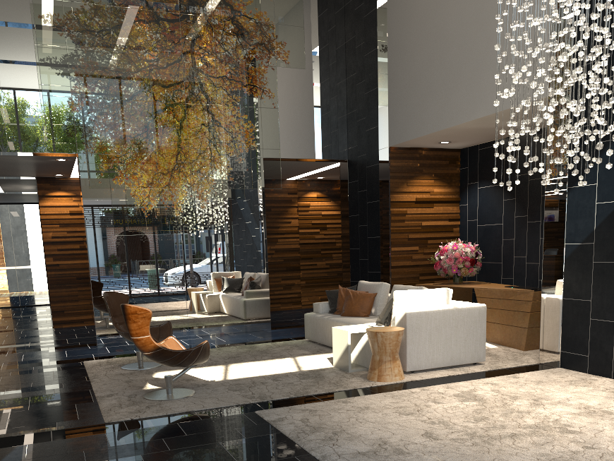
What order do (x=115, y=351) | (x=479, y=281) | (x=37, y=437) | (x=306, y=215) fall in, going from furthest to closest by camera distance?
(x=306, y=215) > (x=479, y=281) > (x=115, y=351) > (x=37, y=437)

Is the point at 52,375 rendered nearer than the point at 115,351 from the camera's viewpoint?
Yes

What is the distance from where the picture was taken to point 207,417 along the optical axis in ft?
16.0

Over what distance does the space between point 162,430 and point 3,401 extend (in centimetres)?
216

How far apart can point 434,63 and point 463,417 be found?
5.35 metres

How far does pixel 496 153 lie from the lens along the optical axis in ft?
16.9

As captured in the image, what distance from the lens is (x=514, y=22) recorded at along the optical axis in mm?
4874

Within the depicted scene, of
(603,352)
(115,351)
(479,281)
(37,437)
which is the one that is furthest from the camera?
(479,281)

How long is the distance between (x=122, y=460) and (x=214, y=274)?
239 inches

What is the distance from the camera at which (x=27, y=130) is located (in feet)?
29.4

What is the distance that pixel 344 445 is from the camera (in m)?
3.99

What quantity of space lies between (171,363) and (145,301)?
403 cm

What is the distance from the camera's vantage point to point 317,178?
13.6 meters

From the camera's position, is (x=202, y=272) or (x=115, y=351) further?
(x=202, y=272)

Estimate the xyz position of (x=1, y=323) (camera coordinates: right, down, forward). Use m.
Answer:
(-6.47, 1.94, 12.75)

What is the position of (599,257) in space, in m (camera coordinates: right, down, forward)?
(2.82, 0.26, 5.95)

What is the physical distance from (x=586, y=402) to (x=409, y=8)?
6.15 meters

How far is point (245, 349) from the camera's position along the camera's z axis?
8.25m

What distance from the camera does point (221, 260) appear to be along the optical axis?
9933 mm

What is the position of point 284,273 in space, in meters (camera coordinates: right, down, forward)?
(-0.49, 0.94, 13.47)

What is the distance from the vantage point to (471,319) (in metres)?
6.55

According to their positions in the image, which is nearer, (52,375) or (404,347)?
(404,347)

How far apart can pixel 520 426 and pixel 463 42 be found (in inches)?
205
